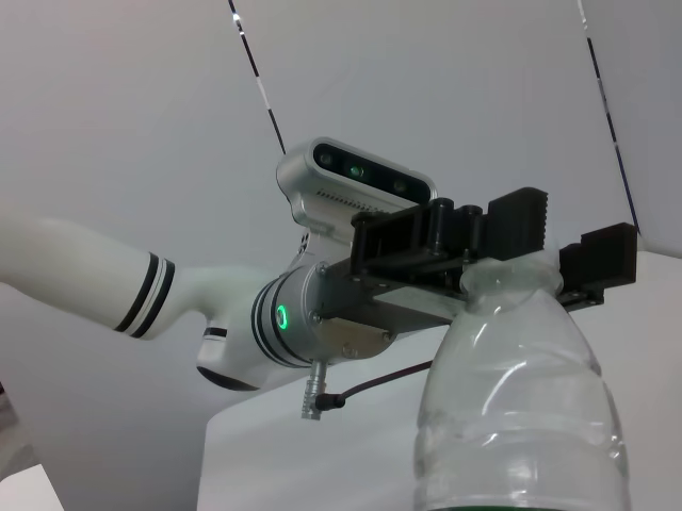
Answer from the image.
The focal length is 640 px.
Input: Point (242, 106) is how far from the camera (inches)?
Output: 29.6
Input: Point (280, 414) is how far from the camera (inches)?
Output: 28.4
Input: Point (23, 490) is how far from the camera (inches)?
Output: 52.8
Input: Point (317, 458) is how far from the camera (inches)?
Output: 23.6
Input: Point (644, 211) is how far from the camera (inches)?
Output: 32.8
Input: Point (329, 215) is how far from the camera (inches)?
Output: 13.9
